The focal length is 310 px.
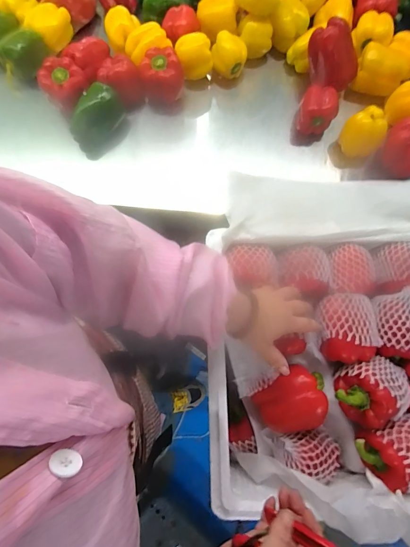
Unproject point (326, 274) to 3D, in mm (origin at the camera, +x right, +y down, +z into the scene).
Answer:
(199, 1, 508)

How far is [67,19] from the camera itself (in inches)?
27.24

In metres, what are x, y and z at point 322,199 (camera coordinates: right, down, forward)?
(0.227, -0.143, 0.597)

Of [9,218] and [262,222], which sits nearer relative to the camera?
[9,218]

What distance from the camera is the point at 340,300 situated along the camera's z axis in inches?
19.15

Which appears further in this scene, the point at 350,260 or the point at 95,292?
the point at 350,260

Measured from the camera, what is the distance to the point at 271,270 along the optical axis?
51.4cm

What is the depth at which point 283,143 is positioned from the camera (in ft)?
2.21

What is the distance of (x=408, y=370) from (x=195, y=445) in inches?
35.53

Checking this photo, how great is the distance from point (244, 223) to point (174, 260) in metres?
0.21

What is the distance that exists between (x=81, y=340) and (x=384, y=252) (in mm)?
499

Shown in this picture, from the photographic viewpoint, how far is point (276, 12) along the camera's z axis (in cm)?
65.9

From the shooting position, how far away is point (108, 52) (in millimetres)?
692

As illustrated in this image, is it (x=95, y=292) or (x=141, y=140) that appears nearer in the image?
(x=95, y=292)

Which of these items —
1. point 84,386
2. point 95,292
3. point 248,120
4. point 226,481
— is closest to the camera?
point 84,386

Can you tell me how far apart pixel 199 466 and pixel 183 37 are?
4.221 ft

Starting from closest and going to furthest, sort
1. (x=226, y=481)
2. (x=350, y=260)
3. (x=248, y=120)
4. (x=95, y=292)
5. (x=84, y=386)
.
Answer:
(x=84, y=386) → (x=95, y=292) → (x=226, y=481) → (x=350, y=260) → (x=248, y=120)

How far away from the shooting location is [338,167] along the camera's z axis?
650mm

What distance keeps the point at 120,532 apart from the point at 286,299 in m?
0.34

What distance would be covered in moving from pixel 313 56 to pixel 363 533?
82.1 centimetres

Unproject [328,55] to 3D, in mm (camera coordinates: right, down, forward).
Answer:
(249, -441, 624)

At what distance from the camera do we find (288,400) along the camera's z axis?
0.47 meters

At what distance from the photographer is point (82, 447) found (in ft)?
0.70
